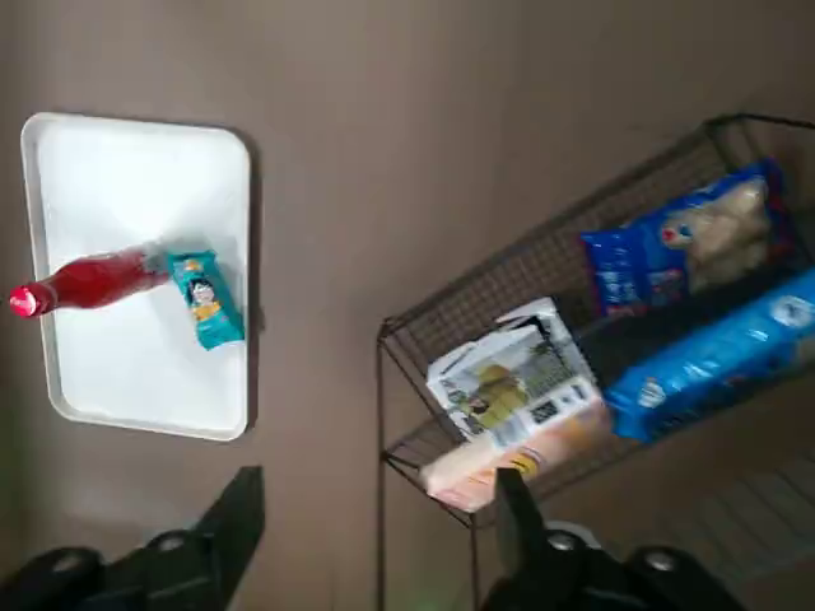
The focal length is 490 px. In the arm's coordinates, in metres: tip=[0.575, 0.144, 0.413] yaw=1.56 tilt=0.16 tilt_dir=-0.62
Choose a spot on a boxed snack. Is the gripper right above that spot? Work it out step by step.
Boxed snack: at (490, 381)
Where the gripper would land: (437, 266)
Gap right in the image ≈ 0.060 m
Gap up in the image ≈ -0.111 m
Image right, in the arm's axes = (cos(yaw), sin(yaw)) = (cos(1.56), sin(1.56)) = (0.011, 1.000)
Image up, in the arm's axes = (-sin(yaw), cos(yaw)) = (-1.000, 0.011)
Move = gap right × image right + gap up × image up = 0.060 × (0.011, 1.000) + (-0.111) × (-1.000, 0.011) = (0.112, 0.059) m
Target = tip + move = (0.575, 0.144) + (0.112, 0.059) = (0.687, 0.203) m
Distance to move = √(0.112² + 0.059²) = 0.127 m
Lined up (within 0.02 m)? 0.127 ≥ 0.02, so no
